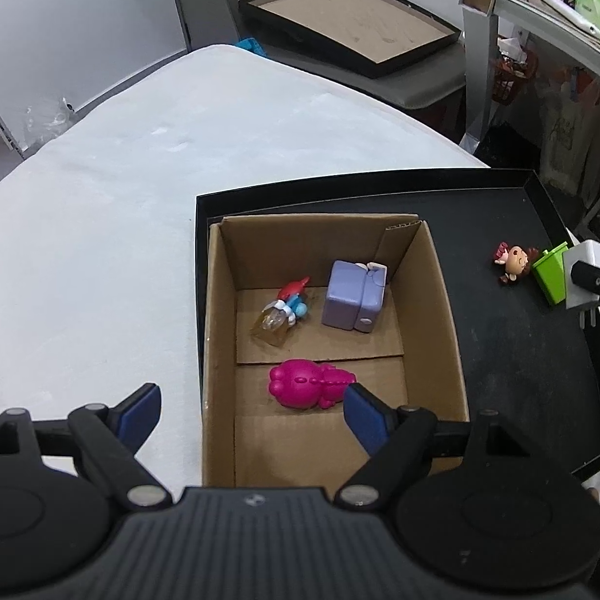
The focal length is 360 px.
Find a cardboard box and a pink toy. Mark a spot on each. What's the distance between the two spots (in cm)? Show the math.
Cardboard box: pixel (255, 441), depth ≈ 26.7 cm
Pink toy: pixel (301, 383), depth ≈ 25.3 cm
Difference in the image plane ≈ 5.9 cm
Depth difference = 26.7 - 25.3 = 1.4 cm
Distance = √(difference in the image plane² + depth difference²) = √(5.9² + 1.4²) = 6.1 cm
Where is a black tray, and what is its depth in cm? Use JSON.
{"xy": [531, 366], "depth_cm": 27.3}
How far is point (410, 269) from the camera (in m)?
0.264
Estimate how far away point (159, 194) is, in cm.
41.7
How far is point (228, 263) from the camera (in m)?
0.278
